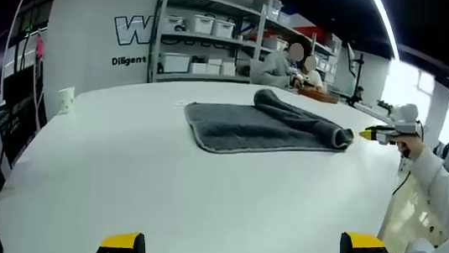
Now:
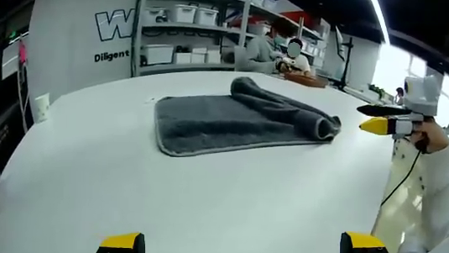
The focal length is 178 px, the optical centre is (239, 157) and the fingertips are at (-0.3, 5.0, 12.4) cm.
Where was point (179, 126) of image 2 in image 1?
[217, 127]
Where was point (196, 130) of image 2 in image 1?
[231, 132]
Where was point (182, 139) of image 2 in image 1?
[219, 139]
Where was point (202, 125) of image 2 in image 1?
[238, 128]
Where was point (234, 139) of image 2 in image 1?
[264, 142]
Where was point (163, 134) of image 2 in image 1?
[201, 133]
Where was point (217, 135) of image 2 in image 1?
[249, 138]
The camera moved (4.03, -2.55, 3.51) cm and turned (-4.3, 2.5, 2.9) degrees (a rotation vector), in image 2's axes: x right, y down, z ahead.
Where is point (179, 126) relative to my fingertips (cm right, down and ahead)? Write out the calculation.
Same point in image 1: (217, 127)
Lens distortion: too large to triangulate
Depth ≈ 29.5 cm
Right of the camera ≈ -10.5 cm
Down from the camera ≈ -5.5 cm
From the fingertips = (right, down, depth) − fingertips = (-10.5, -5.5, 29.5) − (-0.3, 5.0, 12.4) = (-10.2, -10.5, 17.1) cm
Would closing now pinch that exact spot? no
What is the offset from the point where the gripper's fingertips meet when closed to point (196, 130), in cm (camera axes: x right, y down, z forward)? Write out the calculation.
Same point in image 1: (231, 132)
Lens distortion: small
With the camera's turn undone = (231, 132) rotated by (4.3, -2.5, -2.9) degrees = (221, 119)
Disparity in x = 221 − 196 = 25 px
Pixels from centre = 221 − 239 = -18 px
Depth = (focal length × move right − pixels from centre × move ahead) ÷ disparity = (178 × 4.03 − (-18) × 3.51) ÷ 25 = (717.34 − (-63.18)) ÷ 25 = 780.52 ÷ 25 = 31.2 cm
Right of the camera ≈ -7.7 cm
Down from the camera ≈ -4.9 cm
From the fingertips = (right, down, depth) − fingertips = (-7.7, -4.9, 31.2) − (-0.3, 5.0, 12.4) = (-7.4, -9.9, 18.8) cm
Would closing now pinch that exact spot? no
